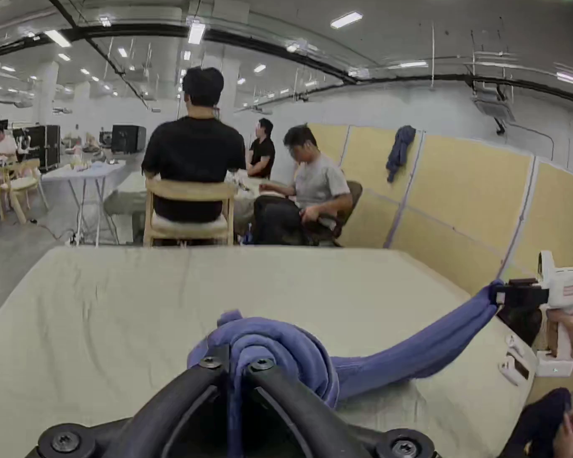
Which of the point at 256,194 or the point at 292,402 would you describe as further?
the point at 256,194

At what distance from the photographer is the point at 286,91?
25.785 ft

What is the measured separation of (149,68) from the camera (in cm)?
573.9

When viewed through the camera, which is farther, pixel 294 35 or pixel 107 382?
pixel 294 35

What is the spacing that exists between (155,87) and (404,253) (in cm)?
845.2

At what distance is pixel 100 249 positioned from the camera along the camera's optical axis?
0.731 metres

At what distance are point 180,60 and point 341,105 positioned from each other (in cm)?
605.8

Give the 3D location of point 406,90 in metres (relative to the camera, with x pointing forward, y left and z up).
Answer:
(6.376, -4.045, 4.408)

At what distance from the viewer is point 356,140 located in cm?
246.4

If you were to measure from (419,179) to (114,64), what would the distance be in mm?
8820

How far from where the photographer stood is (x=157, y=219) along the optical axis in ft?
4.059

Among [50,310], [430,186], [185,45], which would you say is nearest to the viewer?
[50,310]

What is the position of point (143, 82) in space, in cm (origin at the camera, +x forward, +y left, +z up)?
(596.6, 445.5, 502.7)

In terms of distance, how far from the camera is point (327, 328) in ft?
2.172

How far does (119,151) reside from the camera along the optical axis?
22.978 ft

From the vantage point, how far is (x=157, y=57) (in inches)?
217.59

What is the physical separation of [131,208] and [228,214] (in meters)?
0.807

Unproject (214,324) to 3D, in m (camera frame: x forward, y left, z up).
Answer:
(0.566, 0.181, -0.251)

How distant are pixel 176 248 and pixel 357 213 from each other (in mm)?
1922

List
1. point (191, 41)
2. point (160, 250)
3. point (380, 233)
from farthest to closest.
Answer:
point (191, 41), point (380, 233), point (160, 250)

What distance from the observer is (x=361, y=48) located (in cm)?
653.0

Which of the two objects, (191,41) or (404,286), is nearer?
(404,286)

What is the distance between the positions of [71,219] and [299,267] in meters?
2.543
